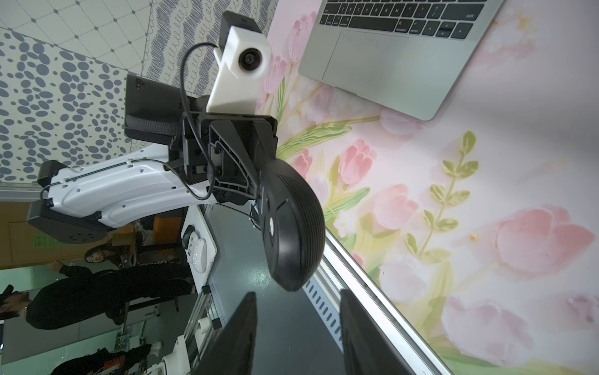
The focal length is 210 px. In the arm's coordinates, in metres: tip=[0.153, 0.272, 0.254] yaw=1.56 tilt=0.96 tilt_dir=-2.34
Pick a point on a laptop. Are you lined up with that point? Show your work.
Laptop: pixel (392, 51)
Spot straight below the gripper: (438, 246)
Offset right in the picture ~ -0.037 m
Offset up in the picture ~ 0.265 m
Picture right, in the arm's axes = (cos(yaw), sin(yaw)) = (cos(1.56), sin(1.56)) = (0.011, 1.000)
Picture up, in the arm's axes = (-sin(yaw), cos(yaw)) = (-1.000, 0.011)
Move = offset right * picture right + offset up * picture up = -0.037 * (0.011, 1.000) + 0.265 * (-1.000, 0.011) = (-0.265, -0.034) m
New position = tip + move = (0.153, 0.272) + (-0.265, -0.034) = (-0.112, 0.238) m
Distance to move = sqrt((-0.265)**2 + (-0.034)**2) = 0.267 m
Lined up (within 0.02 m)? 0.267 >= 0.02, so no
